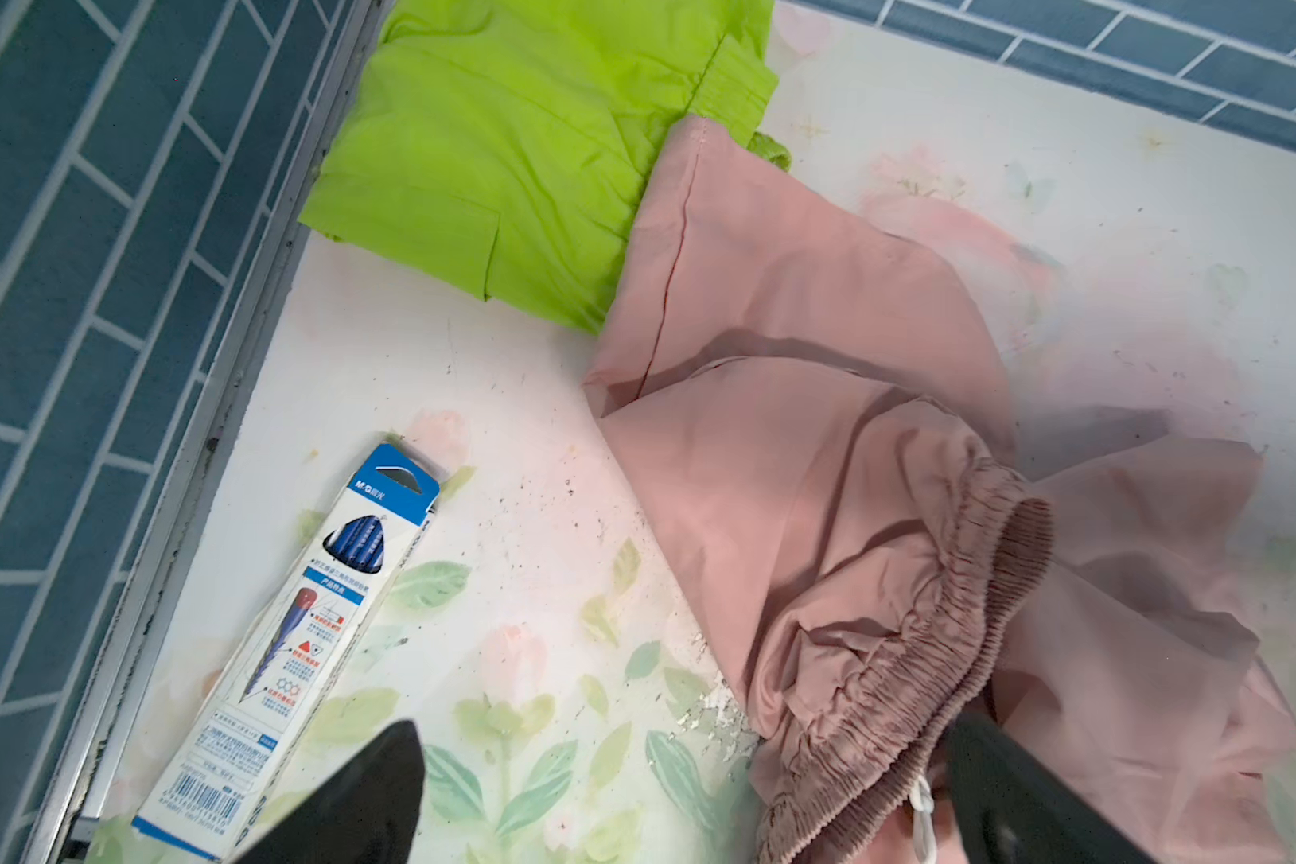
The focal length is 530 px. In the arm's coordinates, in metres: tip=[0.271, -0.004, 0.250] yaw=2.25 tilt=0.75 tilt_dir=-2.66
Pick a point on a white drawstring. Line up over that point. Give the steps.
White drawstring: pixel (923, 802)
Going straight down, the gripper lands at: (608, 629)
Error right in the picture ≈ 0.145 m
Error up in the picture ≈ -0.069 m
Picture right, in the arm's axes = (cos(yaw), sin(yaw)) = (cos(2.25), sin(2.25)) = (-0.628, 0.778)
Picture up, in the arm's axes = (-sin(yaw), cos(yaw)) = (-0.778, -0.628)
Move = error right * picture right + error up * picture up = 0.145 * (-0.628, 0.778) + (-0.069) * (-0.778, -0.628) = (-0.037, 0.156) m
New position = tip + move = (0.271, -0.004) + (-0.037, 0.156) = (0.234, 0.152) m
Distance to move = sqrt((-0.037)^2 + 0.156^2) = 0.160 m
Already lined up (within 0.02 m)? 0.160 >= 0.02, so no
